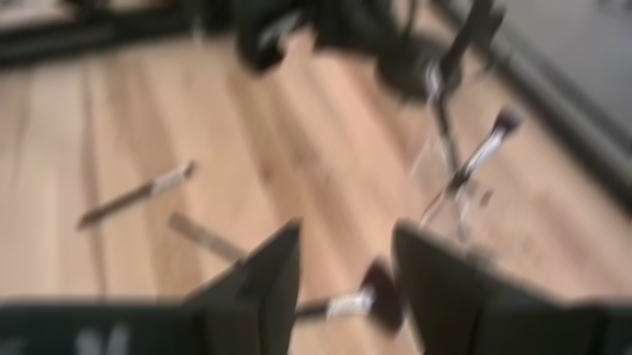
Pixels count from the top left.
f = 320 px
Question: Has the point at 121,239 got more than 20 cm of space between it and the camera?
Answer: Yes.

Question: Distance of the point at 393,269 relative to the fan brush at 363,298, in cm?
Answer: Just about 4.7 cm.

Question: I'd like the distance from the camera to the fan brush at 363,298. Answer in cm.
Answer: 31.5 cm, roughly.

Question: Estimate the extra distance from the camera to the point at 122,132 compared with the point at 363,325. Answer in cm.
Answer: 9.3 cm.

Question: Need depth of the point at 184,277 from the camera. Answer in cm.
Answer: It's roughly 31.9 cm from the lens.

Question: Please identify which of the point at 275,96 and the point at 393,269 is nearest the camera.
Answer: The point at 393,269 is nearer the lens.

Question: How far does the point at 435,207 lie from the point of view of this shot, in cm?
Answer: Approximately 37.7 cm.

